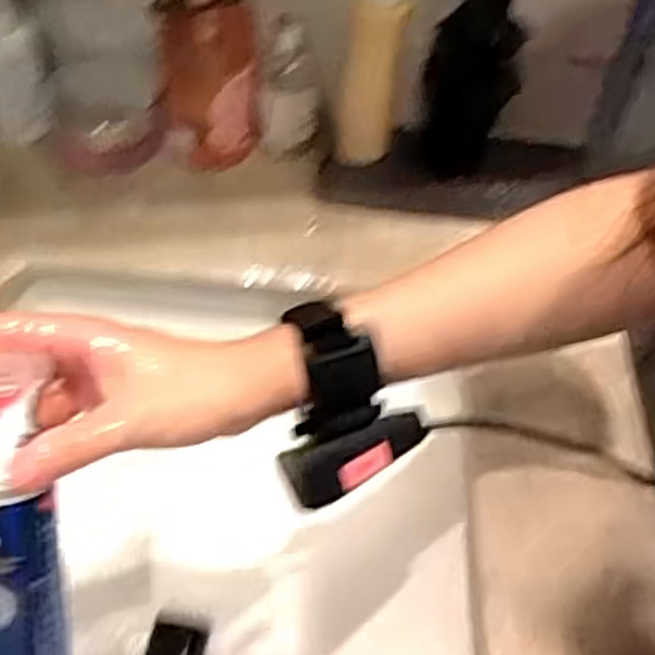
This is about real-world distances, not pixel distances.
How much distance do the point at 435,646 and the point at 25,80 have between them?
0.48m

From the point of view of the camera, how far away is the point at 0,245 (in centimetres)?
57.2

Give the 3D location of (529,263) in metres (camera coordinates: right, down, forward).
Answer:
(0.093, -0.030, 0.386)

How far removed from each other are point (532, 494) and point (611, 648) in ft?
0.28

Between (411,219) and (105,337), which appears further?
(411,219)

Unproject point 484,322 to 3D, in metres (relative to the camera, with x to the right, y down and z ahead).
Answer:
(0.071, -0.003, 0.385)

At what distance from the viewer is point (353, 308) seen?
378 mm

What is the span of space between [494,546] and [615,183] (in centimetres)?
20.9

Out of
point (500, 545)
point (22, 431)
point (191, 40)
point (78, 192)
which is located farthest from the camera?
point (78, 192)

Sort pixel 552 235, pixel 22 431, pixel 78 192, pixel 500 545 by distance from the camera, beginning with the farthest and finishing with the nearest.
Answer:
1. pixel 78 192
2. pixel 500 545
3. pixel 552 235
4. pixel 22 431

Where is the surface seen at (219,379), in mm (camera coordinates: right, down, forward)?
(-47, 22, 361)

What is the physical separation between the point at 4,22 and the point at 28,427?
1.214ft

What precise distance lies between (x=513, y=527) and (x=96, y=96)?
17.90 inches

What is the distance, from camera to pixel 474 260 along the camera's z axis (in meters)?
0.39

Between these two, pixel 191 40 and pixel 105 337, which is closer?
pixel 105 337

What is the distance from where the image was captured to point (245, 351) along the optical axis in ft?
1.22

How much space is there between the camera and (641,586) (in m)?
0.47

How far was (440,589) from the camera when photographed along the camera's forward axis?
0.55 meters

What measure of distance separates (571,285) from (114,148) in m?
0.36

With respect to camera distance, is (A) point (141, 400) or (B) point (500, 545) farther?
(B) point (500, 545)

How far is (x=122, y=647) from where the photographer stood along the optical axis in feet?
1.95

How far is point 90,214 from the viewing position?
0.60 metres

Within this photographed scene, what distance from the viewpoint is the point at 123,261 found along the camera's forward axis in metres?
0.59
